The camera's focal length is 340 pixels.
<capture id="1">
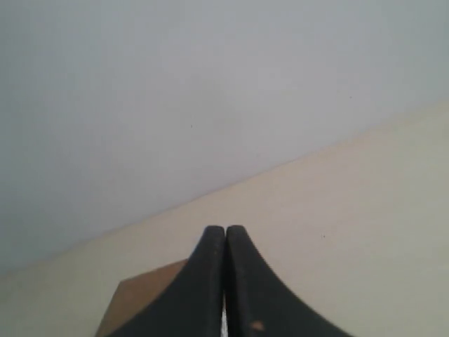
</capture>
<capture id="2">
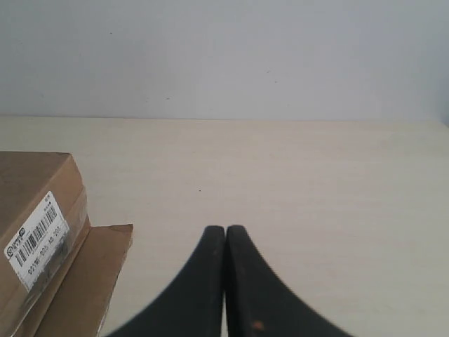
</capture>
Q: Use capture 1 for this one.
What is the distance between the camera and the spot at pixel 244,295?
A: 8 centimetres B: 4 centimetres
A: A
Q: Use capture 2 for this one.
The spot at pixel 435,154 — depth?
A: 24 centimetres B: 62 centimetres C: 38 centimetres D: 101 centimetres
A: B
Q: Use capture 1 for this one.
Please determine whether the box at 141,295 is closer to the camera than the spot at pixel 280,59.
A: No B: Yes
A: B
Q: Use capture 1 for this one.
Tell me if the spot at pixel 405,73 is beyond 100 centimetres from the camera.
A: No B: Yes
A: A
